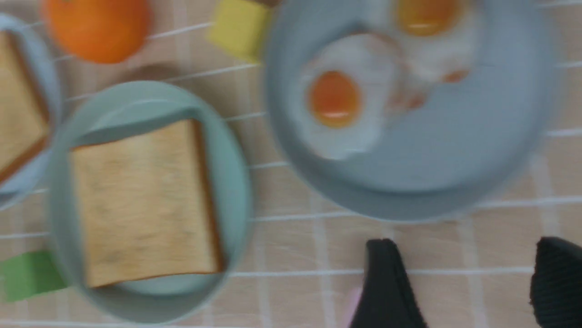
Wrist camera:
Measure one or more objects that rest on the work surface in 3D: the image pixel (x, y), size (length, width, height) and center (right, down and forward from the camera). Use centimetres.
light green plate: [123, 108], [18.3, 18.3, 1.8], [-11.7, 2.9, 33.3] cm

